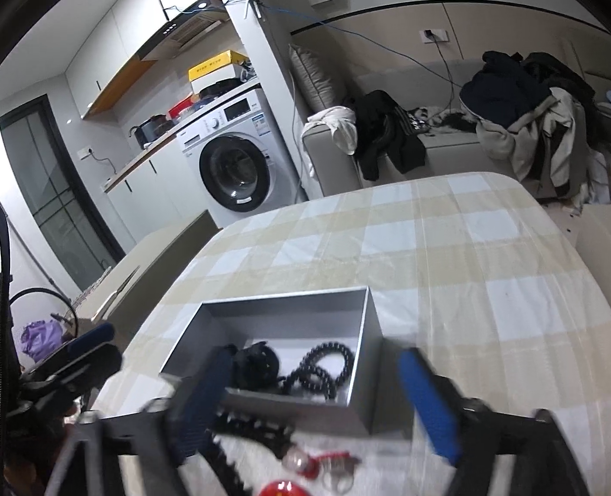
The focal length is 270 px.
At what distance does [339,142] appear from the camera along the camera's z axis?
1024 millimetres

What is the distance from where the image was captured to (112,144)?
77.41 inches

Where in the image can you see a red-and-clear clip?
(323, 463)

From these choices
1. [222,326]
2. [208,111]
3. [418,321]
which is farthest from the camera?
[208,111]

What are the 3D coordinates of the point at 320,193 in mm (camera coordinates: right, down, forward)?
(78, -296, 1417)

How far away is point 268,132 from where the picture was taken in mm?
1285

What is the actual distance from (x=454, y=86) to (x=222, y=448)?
1666 mm

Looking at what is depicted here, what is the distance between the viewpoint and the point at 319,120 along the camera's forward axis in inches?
42.90

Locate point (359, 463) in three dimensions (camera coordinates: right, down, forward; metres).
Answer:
(0.037, 0.150, 0.139)

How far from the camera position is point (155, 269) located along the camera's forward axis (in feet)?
1.796

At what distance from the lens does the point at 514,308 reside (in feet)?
0.615

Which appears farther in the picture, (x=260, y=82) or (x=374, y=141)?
(x=260, y=82)

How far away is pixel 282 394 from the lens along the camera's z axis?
207 millimetres

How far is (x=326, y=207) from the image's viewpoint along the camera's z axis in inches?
20.80

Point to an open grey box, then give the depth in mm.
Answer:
(284, 301), 233 mm

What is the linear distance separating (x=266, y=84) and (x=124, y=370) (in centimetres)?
132.7

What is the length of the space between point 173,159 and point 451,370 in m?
1.876

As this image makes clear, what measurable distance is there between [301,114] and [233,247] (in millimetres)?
995

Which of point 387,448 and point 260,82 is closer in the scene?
point 387,448

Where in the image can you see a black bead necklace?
(319,372)
